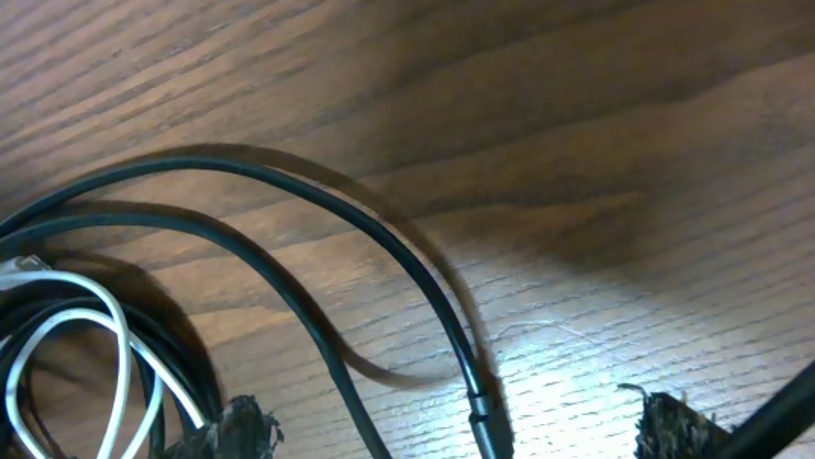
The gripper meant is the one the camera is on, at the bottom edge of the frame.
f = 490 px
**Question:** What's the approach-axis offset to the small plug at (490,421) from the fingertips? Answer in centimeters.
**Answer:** About 3.9 centimeters.

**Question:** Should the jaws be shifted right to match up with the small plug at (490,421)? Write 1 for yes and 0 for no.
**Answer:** 1

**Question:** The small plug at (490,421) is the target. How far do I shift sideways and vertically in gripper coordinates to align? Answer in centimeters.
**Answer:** Right 1.3 centimeters, down 2.9 centimeters.

